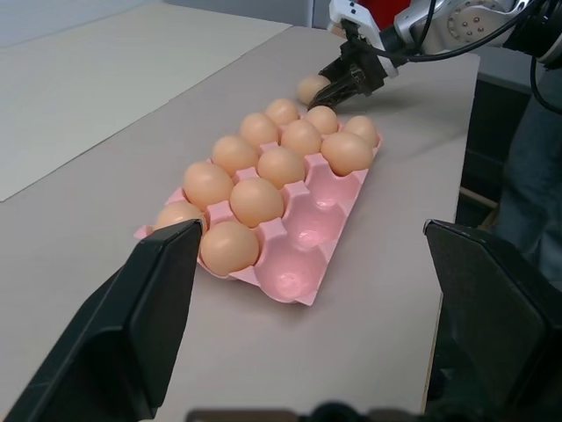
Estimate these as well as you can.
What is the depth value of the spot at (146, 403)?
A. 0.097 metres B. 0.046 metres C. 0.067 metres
C. 0.067 metres
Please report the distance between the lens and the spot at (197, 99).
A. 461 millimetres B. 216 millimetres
A. 461 millimetres
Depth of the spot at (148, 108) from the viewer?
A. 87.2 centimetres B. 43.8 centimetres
B. 43.8 centimetres
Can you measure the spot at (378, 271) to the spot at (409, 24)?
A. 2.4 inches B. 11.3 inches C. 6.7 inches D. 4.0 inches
B. 11.3 inches
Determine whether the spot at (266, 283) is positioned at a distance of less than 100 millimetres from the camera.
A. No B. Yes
A. No
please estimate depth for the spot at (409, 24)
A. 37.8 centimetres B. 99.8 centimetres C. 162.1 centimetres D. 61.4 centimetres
A. 37.8 centimetres
